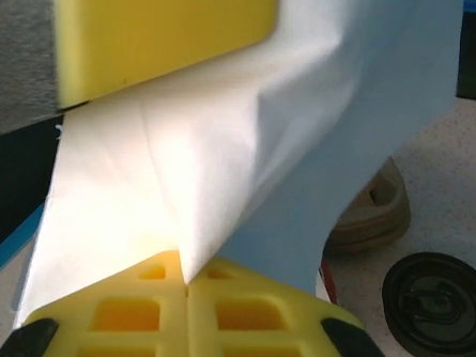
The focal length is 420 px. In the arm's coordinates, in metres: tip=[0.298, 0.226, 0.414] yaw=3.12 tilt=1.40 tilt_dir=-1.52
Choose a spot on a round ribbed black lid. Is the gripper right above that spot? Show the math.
Round ribbed black lid: pixel (436, 307)
Where the gripper would land: (187, 274)
Error right in the picture: about 0.104 m
Error up in the picture: about 0.149 m, after correcting for the viewing angle (in raw pixels, the point is below the landing spot)
Picture right, in the arm's axes = (cos(yaw), sin(yaw)) = (cos(3.12), sin(3.12)) = (-1.000, 0.022)
Picture up, in the arm's axes = (-sin(yaw), cos(yaw)) = (-0.022, -1.000)
Move = error right * picture right + error up * picture up = 0.104 * (-1.000, 0.022) + 0.149 * (-0.022, -1.000) = (-0.107, -0.147) m
Goal = tip + move = (0.298, 0.226) + (-0.107, -0.147) = (0.191, 0.079) m
Length of the move = sqrt((-0.107)^2 + (-0.147)^2) = 0.182 m
Lined up (within 0.02 m)? 0.182 >= 0.02, so no
